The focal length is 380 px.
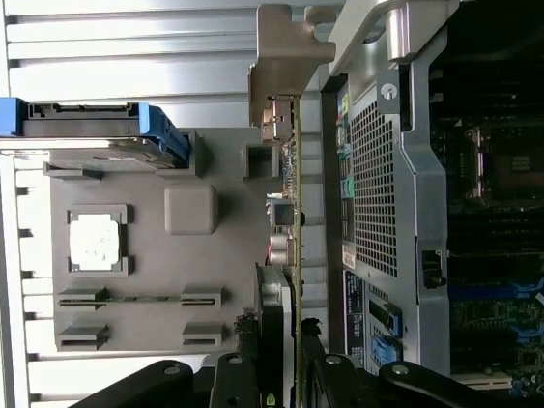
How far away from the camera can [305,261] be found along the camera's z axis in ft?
1.185

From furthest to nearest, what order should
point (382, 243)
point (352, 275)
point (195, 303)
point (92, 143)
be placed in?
point (352, 275) > point (195, 303) > point (382, 243) > point (92, 143)

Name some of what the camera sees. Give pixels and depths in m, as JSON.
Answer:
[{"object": "thin card", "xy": [281, 303], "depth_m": 0.135}]

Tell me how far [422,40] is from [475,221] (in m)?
0.211

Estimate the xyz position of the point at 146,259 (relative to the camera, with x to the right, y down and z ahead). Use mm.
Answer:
(-117, 52, 347)

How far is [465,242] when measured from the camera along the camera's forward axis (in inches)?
13.75

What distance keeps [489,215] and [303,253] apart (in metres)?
0.172

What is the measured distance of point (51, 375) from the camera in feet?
1.146

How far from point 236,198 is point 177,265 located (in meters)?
0.083

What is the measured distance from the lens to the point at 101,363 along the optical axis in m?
0.351

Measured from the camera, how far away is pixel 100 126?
0.200m

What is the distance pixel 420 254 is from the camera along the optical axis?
0.197 m

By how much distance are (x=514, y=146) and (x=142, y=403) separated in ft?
1.252

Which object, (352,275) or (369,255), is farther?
(352,275)

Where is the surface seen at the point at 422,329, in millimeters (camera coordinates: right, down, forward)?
(77, 64, 195)

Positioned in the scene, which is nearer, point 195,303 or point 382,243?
point 382,243

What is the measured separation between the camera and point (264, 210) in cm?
35.5

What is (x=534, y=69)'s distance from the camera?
356 millimetres
